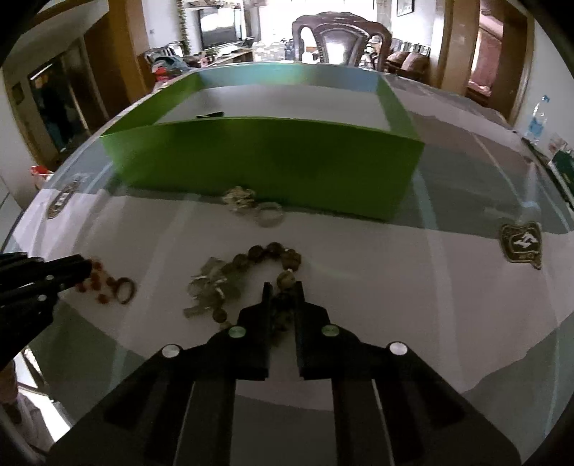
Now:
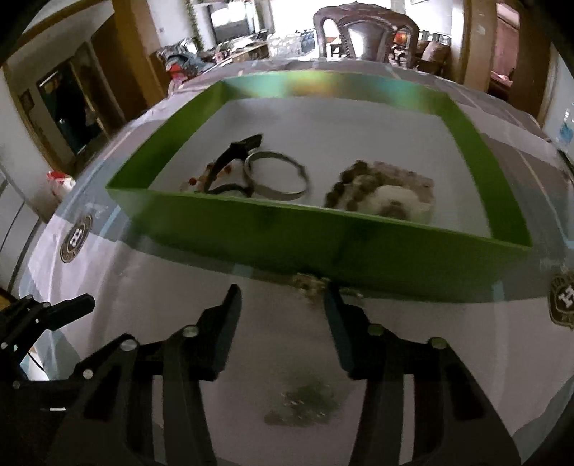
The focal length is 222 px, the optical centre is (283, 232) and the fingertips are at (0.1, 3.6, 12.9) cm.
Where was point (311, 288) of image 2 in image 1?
[239, 199]
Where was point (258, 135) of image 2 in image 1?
[221, 112]
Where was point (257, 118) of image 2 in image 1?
[225, 102]
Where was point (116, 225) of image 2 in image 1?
[99, 183]
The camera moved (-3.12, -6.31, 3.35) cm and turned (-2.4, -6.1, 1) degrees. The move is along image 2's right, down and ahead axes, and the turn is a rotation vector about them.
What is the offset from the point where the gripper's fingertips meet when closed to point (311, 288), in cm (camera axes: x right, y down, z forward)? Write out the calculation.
Same point in image 1: (239, 199)
Lens distortion: small
Corrected for the turn = (239, 199) rotated by (2.4, 6.1, -1) degrees = (262, 191)
Parallax in y = 191 - 288 = -97 px
Pixels from centre = 191 - 232 = -41 px
Depth = (focal length * move down - pixels from centre * move ahead) / parallax = (222 * (-6.31) - (-41) * 3.35) / (-97) = (-1400.82 - (-137.35)) / (-97) = -1263.47 / (-97) = 13.0 cm
Right of the camera = (x - centre x) * depth / focal length = (311 - 283) * 13.0 / 222 = 1.6 cm
Down from the camera = (y - centre y) * depth / focal length = (288 - 232) * 13.0 / 222 = 3.3 cm
Offset = (right, down, depth) - fingertips = (1.6, 3.3, 13.0) - (0.1, 3.6, 12.9) = (1.5, -0.3, 0.1) cm
Between the fingers? yes
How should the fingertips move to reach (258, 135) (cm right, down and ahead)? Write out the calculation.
Same point in image 1: (221, 112)
Lens distortion: too large to triangulate
Depth: about 21.9 cm
Right of the camera: about -2.7 cm
Down from the camera: about -10.4 cm
Offset = (right, down, depth) - fingertips = (-2.7, -10.4, 21.9) - (0.1, 3.6, 12.9) = (-2.8, -14.0, 9.0) cm
Between the fingers? no
